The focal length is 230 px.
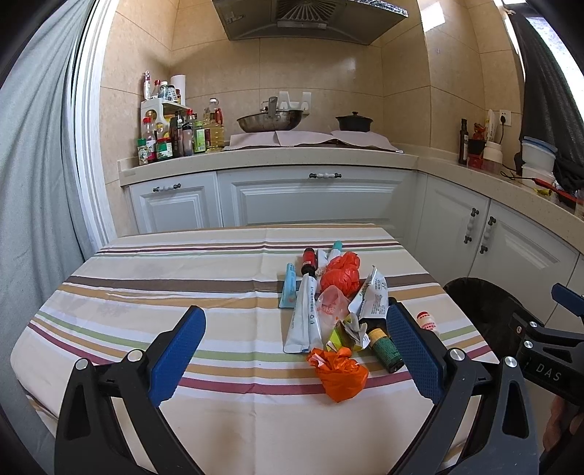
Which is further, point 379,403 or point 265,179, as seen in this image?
point 265,179

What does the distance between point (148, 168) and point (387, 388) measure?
925 mm

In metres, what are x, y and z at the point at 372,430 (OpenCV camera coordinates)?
(0.067, 0.161, 0.137)

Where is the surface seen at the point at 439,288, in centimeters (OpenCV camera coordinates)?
(23.9, 7.1, 31.1)

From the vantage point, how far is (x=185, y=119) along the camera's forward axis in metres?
0.90

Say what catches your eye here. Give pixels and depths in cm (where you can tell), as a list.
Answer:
- red-capped bottle (308, 261): 35.8 cm
- grey curtain (33, 183)
- striped tablecloth (146, 292): 30.7 cm
- beige counter (274, 157): 73.3 cm
- black pot (354, 122): 94.6 cm
- green-labelled bottle (387, 351): 19.7 cm

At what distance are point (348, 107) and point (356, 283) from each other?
125.9cm

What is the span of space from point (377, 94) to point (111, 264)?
5.138 feet

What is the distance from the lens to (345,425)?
0.14 metres

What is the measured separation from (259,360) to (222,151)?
76.8cm

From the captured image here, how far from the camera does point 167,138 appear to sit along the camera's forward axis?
706 millimetres

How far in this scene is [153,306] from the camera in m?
0.28

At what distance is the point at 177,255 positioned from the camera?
423mm

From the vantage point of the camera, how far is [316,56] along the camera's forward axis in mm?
988

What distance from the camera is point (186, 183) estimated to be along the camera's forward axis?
73.6cm

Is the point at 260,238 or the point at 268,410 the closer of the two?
the point at 268,410

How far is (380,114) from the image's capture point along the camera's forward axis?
1.19 m

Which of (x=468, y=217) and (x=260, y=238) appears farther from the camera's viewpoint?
(x=468, y=217)
